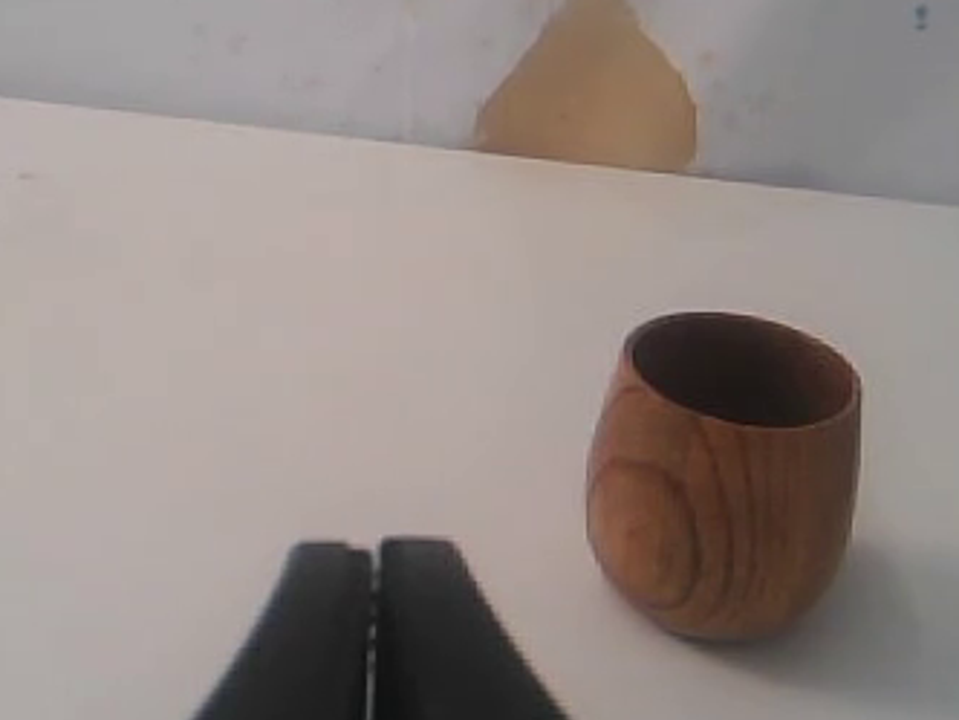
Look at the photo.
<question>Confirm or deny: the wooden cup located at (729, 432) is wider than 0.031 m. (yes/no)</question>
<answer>Yes.</answer>
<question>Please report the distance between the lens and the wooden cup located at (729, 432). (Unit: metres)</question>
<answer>Close to 0.304 m.</answer>
